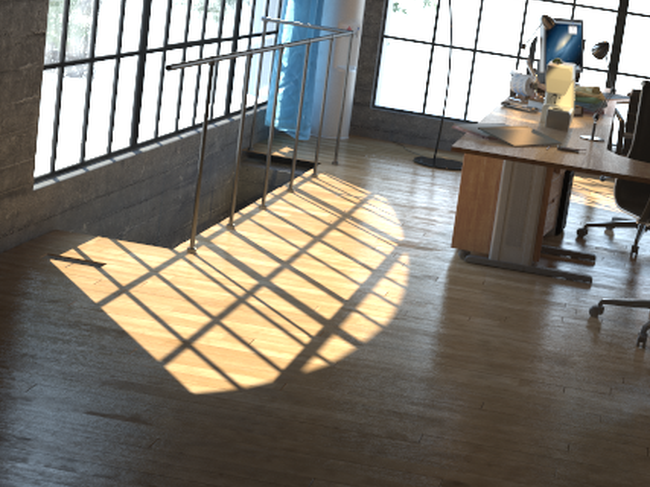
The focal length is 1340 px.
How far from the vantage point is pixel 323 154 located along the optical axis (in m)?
8.77

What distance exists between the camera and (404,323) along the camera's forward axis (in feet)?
16.9

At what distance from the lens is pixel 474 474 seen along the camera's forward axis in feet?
12.3

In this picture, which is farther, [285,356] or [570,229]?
[570,229]

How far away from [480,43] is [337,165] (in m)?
16.1

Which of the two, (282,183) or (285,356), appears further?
(282,183)

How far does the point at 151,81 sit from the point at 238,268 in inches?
528

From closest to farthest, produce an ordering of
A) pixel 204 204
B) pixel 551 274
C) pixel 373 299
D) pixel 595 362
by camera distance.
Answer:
pixel 595 362 → pixel 373 299 → pixel 551 274 → pixel 204 204

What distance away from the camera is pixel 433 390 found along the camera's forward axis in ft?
14.5

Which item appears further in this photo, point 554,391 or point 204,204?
point 204,204

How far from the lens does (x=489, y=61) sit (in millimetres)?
23281

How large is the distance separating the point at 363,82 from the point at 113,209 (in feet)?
11.4

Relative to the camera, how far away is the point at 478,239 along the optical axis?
6.27m

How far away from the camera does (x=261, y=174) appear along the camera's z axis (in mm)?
8488

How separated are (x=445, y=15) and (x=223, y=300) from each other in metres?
20.0

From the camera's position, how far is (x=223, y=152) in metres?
8.19

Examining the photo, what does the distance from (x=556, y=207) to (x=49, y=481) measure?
4.13 metres

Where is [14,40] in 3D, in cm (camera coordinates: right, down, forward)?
(-116, -77, 526)

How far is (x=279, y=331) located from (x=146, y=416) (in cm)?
102

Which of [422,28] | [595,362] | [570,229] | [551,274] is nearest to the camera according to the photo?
[595,362]

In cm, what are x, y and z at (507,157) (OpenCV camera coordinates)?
(65, -31, 474)

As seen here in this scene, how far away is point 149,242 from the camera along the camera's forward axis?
23.6 ft

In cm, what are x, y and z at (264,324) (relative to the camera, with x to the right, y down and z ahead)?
(-21, 29, 493)
